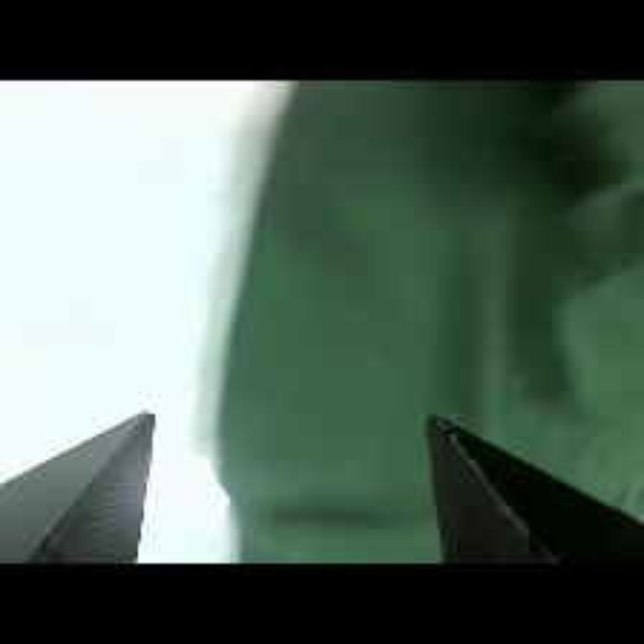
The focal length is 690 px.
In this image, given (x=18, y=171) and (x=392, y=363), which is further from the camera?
(x=392, y=363)

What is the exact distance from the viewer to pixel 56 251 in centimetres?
20.8

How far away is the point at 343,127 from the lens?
235 millimetres

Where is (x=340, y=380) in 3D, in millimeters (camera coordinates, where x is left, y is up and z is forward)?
(-17, -20, 284)

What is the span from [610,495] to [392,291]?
242 millimetres

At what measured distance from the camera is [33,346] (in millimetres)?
217

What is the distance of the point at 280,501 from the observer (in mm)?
296

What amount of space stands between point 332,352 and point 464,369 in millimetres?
74

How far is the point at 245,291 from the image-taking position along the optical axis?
0.24 metres

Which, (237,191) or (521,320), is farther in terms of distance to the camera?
(521,320)

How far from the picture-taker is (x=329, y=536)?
0.32 m

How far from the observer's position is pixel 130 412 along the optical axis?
0.24 m

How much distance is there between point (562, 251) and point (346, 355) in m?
0.12

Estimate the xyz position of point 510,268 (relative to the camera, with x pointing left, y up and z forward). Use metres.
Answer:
(-0.092, 0.028, 0.302)

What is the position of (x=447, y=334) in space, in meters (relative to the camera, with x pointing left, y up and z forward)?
(-0.064, -0.001, 0.301)

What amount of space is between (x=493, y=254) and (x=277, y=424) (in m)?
0.12

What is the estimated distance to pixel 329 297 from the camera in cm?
26.4

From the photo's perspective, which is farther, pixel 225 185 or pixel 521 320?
pixel 521 320

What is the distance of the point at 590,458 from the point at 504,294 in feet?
0.48

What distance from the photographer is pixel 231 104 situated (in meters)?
0.21

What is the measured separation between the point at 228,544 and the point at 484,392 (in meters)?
0.14
